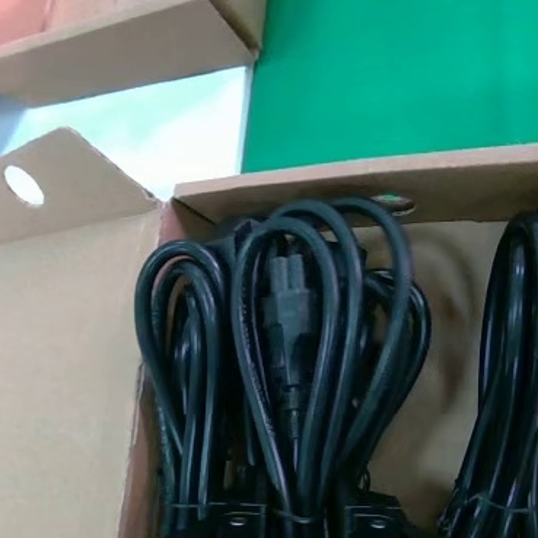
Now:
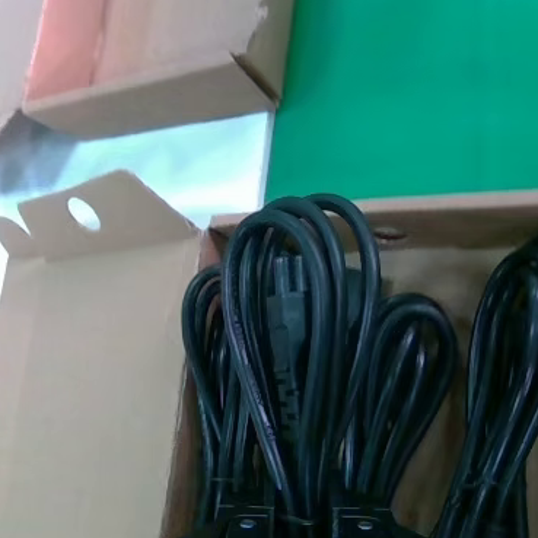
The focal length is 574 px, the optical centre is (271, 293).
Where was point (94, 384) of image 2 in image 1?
[38, 388]
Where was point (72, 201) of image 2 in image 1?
[9, 171]
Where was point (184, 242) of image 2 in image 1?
[142, 217]
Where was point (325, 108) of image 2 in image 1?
[312, 59]
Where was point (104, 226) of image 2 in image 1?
[48, 200]
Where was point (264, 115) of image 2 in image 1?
[242, 69]
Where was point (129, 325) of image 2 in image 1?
[78, 318]
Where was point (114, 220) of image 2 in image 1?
[60, 193]
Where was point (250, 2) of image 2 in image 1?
out of view
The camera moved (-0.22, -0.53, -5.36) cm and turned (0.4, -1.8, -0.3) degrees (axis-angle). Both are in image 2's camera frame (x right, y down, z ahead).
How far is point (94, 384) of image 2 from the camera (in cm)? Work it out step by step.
In image 1: (38, 388)
Lens distortion: small
Corrected for the turn = (38, 388) rotated by (-0.4, 1.8, 0.3) degrees = (58, 390)
Parallax in x = 58 − 94 = -36 px
Pixels from centre = 58 − 271 = -213 px
Depth = (focal length × move right − pixels from centre × move ahead) ÷ parallax = (574 × (-0.22) − (-213) × (-5.36)) ÷ (-36) = (-126.28 − 1141.68) ÷ (-36) = -1267.96 ÷ (-36) = 35.2 cm
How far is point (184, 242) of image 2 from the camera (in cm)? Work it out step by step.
In image 1: (142, 217)
Lens distortion: small
Corrected for the turn = (142, 217) rotated by (-0.4, 1.8, 0.3) degrees = (161, 221)
Parallax in x = 161 − 184 = -23 px
Pixels from centre = 161 − 271 = -110 px
Depth = (focal length × move right − pixels from centre × move ahead) ÷ parallax = (574 × (-0.22) − (-110) × (-5.36)) ÷ (-23) = (-126.28 − 589.6) ÷ (-23) = -715.88 ÷ (-23) = 31.1 cm
